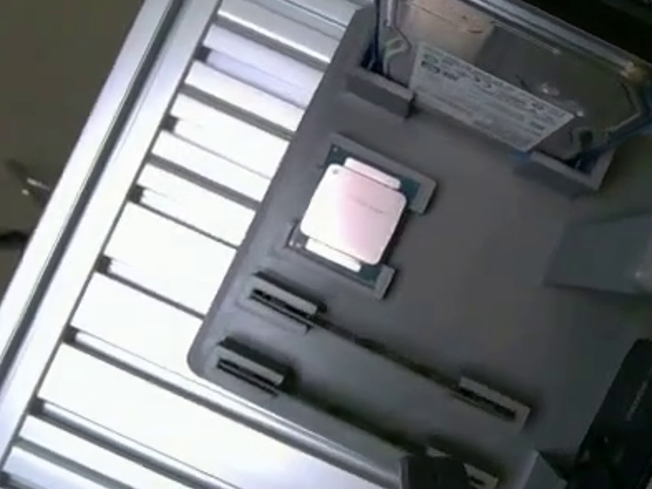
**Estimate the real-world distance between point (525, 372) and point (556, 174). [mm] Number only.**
100

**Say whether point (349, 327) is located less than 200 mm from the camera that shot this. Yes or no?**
No.

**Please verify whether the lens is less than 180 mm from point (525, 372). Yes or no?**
No.

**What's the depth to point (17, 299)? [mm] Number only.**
347

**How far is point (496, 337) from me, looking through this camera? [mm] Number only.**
321

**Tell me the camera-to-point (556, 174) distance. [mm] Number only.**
291

